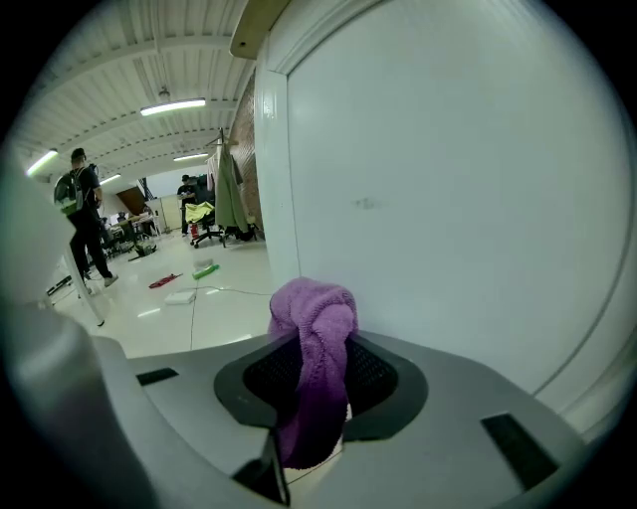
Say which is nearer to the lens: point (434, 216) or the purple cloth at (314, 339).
Point (434, 216)

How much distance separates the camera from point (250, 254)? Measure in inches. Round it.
57 inches

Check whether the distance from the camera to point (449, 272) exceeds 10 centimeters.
No

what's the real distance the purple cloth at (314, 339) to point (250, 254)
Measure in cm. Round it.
154 centimeters

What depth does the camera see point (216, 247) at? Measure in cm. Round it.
183 centimeters

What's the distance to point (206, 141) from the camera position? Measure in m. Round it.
3.12 meters

